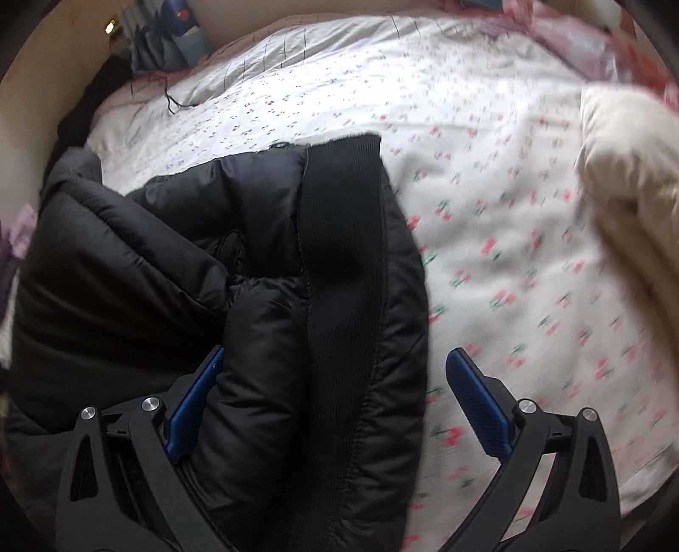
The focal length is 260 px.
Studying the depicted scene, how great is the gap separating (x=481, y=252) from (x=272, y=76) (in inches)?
23.25

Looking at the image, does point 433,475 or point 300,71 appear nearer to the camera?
point 433,475

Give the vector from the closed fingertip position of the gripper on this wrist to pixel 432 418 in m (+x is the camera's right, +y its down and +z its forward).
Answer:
(0.060, 0.056, 0.020)

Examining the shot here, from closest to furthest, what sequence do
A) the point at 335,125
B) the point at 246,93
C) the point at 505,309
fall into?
the point at 505,309 < the point at 335,125 < the point at 246,93

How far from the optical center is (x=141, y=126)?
1.817 feet

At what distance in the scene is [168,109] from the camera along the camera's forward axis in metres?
0.548

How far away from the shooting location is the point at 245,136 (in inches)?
13.27

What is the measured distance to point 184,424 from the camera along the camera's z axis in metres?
0.060

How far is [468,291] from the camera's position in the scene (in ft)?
0.575

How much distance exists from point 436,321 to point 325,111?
28.8 cm

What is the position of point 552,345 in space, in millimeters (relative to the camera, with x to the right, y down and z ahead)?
(155, 50, 142)

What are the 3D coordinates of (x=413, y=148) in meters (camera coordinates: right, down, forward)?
(0.069, -0.123, 0.223)

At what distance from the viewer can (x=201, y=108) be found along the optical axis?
502mm

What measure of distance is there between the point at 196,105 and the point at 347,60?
442mm

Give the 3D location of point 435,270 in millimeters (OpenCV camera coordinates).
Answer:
(71, -5, 190)

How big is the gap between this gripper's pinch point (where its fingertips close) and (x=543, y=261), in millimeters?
174

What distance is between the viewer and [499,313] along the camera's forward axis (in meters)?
0.162

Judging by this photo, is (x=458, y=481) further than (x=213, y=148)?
No

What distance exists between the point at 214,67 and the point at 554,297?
979 millimetres

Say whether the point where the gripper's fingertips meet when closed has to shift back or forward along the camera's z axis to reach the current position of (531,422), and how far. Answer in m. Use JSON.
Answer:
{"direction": "back", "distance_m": 0.077}

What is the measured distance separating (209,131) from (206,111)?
0.561 feet

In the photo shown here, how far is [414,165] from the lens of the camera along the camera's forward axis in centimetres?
21.8

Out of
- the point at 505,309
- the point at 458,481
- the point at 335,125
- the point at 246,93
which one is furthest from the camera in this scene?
the point at 246,93

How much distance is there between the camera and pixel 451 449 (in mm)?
136

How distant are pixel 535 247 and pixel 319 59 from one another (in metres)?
0.571

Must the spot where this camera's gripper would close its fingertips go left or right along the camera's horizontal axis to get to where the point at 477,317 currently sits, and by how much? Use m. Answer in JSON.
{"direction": "right", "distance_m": 0.094}
